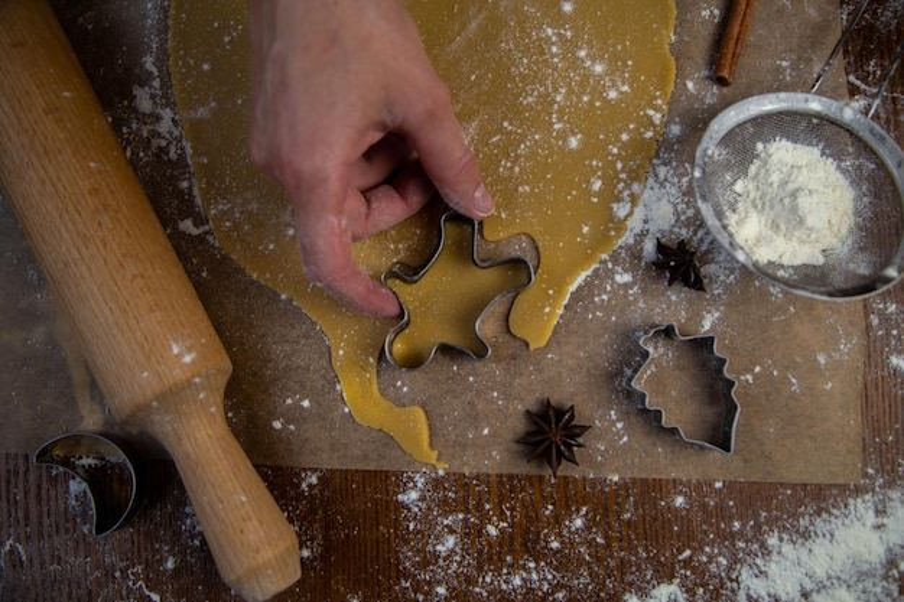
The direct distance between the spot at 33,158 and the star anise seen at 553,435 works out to 26.9 centimeters.
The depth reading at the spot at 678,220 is 44.7 centimeters.
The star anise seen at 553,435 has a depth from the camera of 43.1 centimeters.
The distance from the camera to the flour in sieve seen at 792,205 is 41.8 centimeters.
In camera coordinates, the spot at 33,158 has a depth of 41.3 centimeters.
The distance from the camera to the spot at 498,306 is 45.2 centimeters.
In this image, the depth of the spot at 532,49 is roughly 46.0 centimeters.
